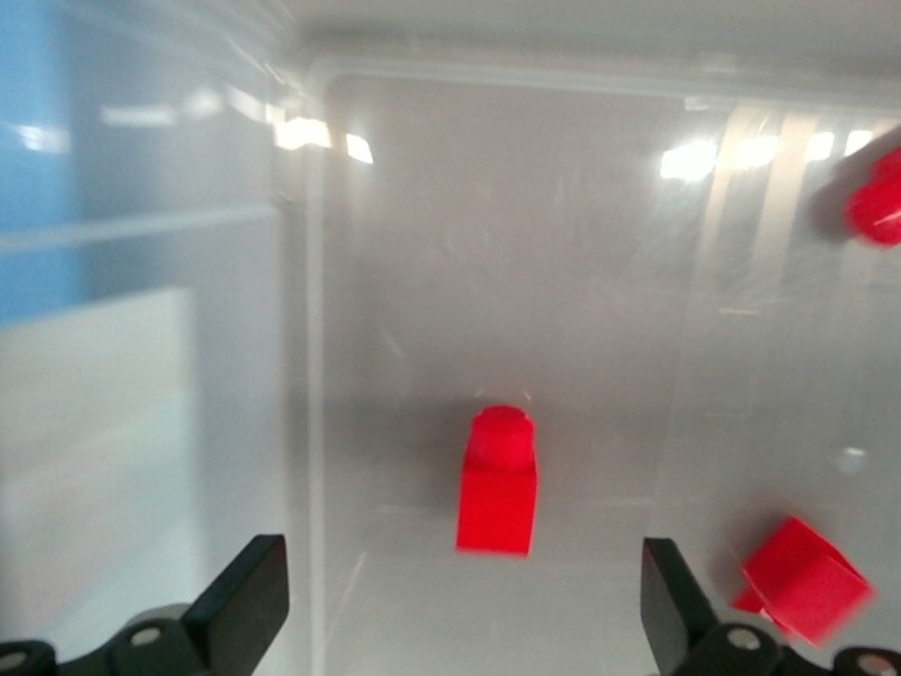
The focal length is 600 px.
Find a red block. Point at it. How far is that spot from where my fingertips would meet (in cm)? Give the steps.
Where the fingertips would meet: pixel (464, 573), depth ≈ 16.4 cm
Red block: pixel (499, 494), depth ≈ 24.2 cm
Forward = object depth − fingertip depth = 24.2 − 16.4 = 7.8 cm
Right of the fingertips ≈ 0.9 cm
Down from the fingertips ≈ -0.2 cm
Distance = √(forward² + right² + down²) = √(7.8² + 0.9² + (-0.2)²) = 7.9 cm
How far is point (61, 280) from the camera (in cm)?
24.0
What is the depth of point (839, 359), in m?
0.26
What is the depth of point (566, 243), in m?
0.25
